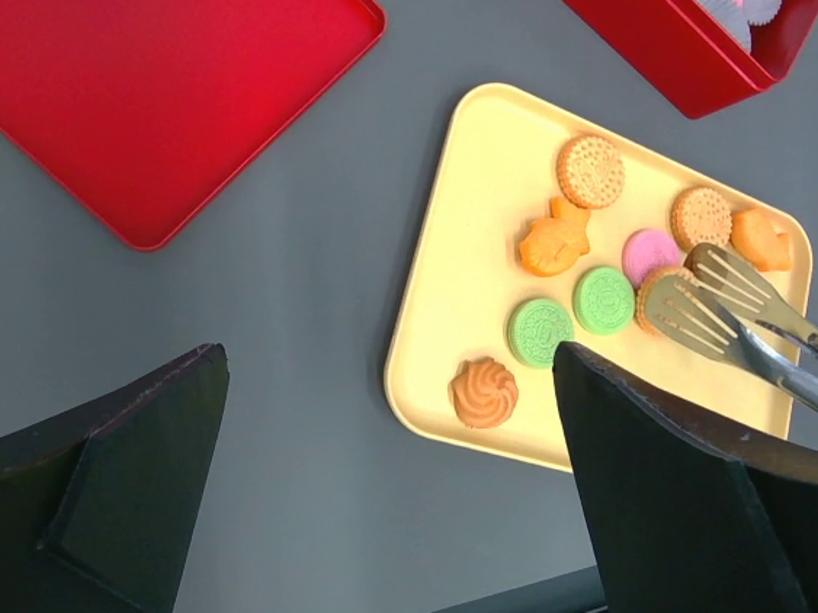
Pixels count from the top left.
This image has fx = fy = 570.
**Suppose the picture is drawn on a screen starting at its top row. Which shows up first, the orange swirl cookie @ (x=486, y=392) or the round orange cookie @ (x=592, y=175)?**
The round orange cookie.

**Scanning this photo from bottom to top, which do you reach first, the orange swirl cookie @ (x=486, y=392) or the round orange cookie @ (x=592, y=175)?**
The orange swirl cookie.

